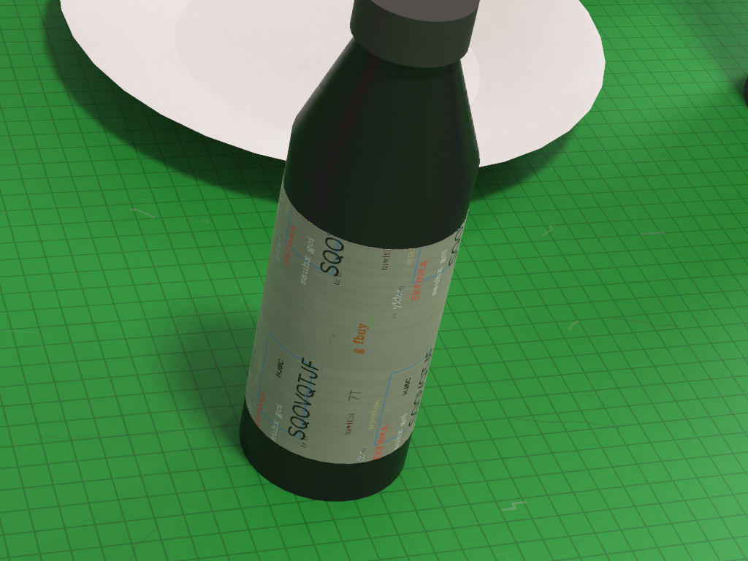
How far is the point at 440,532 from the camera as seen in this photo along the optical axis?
0.546 m

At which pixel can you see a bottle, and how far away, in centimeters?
(363, 253), 49.3 centimeters

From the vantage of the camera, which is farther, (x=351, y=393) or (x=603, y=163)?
(x=603, y=163)

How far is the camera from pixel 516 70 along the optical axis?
728 millimetres

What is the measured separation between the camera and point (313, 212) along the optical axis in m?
0.493

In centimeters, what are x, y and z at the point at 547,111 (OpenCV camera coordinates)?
(6.2, -6.0, 69.5)

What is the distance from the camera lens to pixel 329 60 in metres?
0.721

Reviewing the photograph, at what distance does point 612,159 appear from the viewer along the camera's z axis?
709mm

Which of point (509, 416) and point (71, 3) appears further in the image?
point (71, 3)

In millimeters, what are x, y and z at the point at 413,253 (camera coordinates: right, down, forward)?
(10, -7, 496)

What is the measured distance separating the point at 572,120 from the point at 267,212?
0.380 ft

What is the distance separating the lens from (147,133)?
2.205 feet

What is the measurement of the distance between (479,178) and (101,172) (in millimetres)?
133

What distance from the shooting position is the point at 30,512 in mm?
525

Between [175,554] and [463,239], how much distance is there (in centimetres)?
17.9

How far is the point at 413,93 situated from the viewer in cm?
47.5

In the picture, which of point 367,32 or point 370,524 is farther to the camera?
point 370,524

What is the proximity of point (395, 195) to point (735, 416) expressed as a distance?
0.579ft
